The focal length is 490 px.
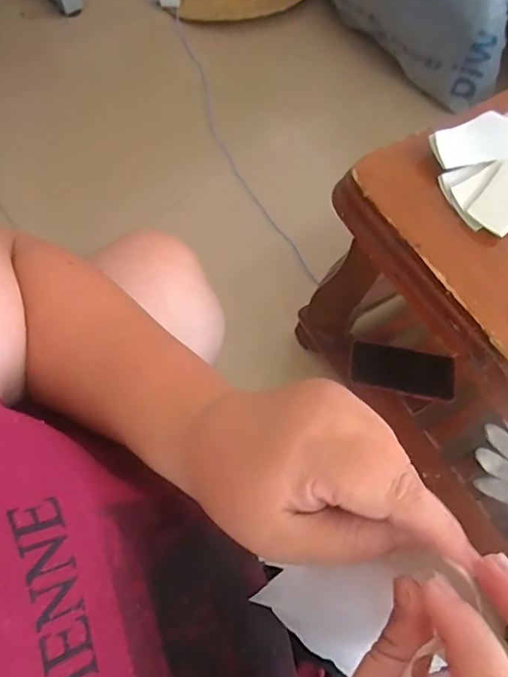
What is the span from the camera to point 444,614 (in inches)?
6.83

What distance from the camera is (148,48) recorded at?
4.073ft

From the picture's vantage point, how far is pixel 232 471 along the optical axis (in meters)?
0.212

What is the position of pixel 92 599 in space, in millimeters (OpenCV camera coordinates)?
(-61, 98, 186)

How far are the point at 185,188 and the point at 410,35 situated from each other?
616 millimetres

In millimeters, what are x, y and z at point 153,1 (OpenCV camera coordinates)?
(-266, -889, 1267)

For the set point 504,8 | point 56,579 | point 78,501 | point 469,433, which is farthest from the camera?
point 504,8

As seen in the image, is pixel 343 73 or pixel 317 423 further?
pixel 343 73

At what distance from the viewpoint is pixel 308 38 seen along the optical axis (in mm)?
1226

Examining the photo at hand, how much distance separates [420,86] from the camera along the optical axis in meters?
1.194

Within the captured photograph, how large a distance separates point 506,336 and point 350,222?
0.639 ft

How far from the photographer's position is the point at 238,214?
3.461 ft

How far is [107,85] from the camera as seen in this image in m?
1.210

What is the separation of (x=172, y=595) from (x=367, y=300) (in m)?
0.667

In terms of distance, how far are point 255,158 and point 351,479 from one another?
103.9cm

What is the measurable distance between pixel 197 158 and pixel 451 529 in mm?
1014

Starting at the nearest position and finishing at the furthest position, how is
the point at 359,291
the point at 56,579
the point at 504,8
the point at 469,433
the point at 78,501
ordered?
the point at 56,579 < the point at 78,501 < the point at 359,291 < the point at 469,433 < the point at 504,8

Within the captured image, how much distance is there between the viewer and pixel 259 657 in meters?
0.252

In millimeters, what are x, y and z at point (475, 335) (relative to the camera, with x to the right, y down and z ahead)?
(199, -3, 452)

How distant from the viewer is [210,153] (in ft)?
3.494

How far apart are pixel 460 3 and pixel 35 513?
3.897 ft

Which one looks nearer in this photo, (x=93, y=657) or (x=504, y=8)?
(x=93, y=657)

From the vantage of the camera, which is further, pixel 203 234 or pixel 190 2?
pixel 190 2
